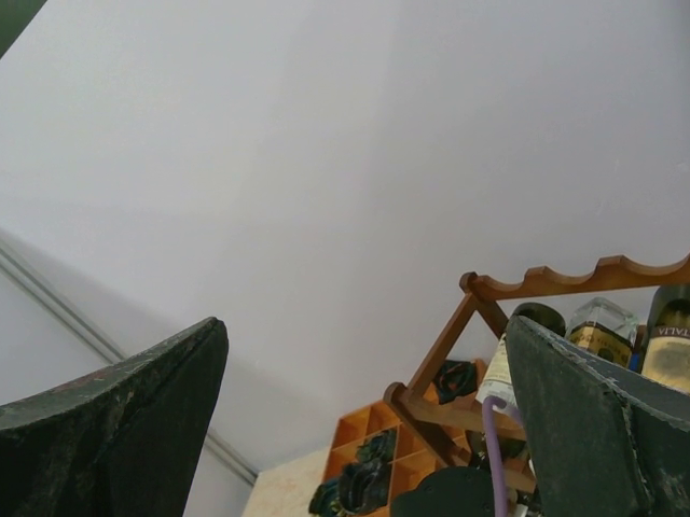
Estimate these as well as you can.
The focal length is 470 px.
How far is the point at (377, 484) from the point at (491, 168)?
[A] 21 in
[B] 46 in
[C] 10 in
A
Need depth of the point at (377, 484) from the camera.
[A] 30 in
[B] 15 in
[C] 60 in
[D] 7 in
A
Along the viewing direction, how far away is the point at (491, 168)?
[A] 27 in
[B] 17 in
A
